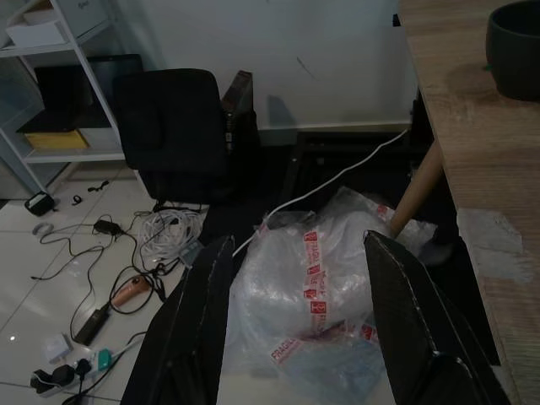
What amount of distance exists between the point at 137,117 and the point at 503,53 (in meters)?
0.95

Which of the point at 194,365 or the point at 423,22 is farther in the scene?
the point at 423,22

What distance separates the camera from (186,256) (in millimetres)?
1011

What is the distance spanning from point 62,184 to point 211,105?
0.84m

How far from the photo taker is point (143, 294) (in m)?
0.97

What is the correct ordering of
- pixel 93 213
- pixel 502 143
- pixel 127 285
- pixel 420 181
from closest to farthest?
pixel 502 143, pixel 420 181, pixel 127 285, pixel 93 213

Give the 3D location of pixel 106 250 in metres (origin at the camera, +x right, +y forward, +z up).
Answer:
(-0.538, 1.106, -0.159)

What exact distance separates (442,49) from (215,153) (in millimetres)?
684

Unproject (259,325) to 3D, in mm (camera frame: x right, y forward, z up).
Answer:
(-28, 713, -258)

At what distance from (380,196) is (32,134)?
119.6 cm

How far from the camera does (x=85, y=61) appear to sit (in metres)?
1.00

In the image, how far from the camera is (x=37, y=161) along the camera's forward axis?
1228mm

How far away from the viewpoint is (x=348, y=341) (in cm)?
72.2

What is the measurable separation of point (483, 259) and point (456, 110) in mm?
168

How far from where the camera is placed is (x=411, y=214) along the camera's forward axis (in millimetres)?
725

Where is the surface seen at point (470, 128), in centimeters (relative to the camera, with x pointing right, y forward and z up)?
(17.3, 30.1, 6.4)

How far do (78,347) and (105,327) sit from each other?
0.249ft

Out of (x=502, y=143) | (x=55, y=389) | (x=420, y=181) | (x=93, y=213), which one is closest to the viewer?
(x=502, y=143)

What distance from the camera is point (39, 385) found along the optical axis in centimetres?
79.9

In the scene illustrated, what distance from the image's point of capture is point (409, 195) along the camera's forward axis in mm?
693

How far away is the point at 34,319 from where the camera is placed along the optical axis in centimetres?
96.1

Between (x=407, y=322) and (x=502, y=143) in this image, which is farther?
(x=502, y=143)

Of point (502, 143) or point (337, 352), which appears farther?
point (337, 352)
